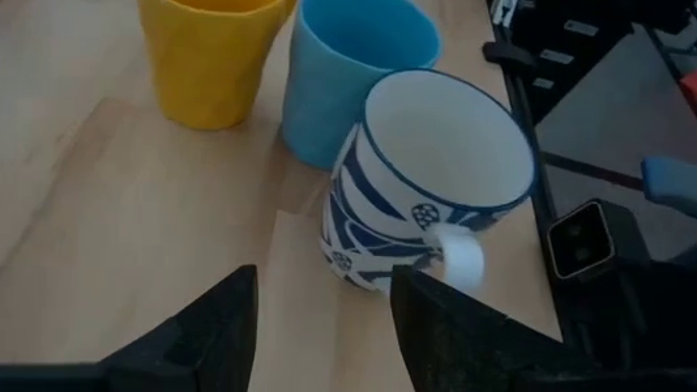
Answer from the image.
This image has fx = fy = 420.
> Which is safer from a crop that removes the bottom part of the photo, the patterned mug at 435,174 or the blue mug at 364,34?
the blue mug
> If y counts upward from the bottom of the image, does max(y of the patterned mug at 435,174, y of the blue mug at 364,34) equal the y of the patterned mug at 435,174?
no
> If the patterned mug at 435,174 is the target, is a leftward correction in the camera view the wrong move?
yes
